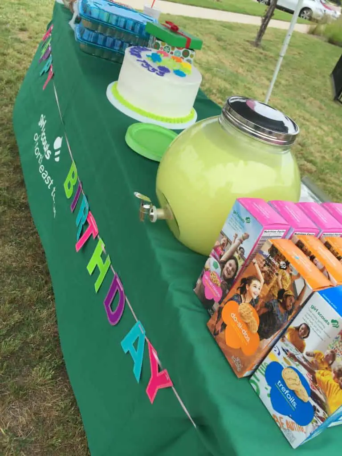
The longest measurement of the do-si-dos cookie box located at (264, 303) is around 8.0 inches.
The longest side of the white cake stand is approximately 8.8 inches.
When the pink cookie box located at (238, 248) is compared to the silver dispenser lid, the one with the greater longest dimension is the pink cookie box.
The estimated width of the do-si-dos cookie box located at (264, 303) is 4.1 inches.
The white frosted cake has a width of 8.0 inches.
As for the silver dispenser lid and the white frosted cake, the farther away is the white frosted cake.
